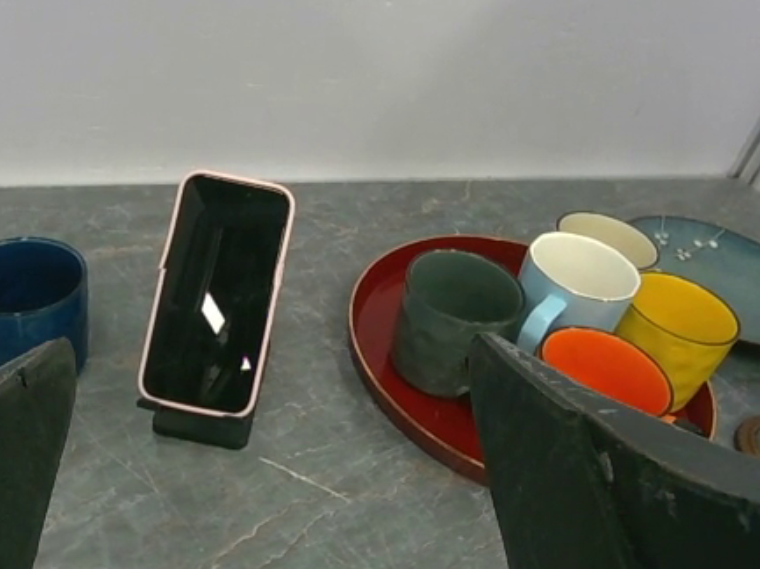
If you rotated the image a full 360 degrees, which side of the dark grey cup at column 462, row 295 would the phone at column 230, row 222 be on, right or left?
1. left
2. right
1. left

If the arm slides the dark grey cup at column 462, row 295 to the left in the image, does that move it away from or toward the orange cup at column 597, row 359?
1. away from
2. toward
1. away from

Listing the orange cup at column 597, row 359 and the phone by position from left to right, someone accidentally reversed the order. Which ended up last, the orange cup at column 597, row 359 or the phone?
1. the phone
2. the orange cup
1. the phone

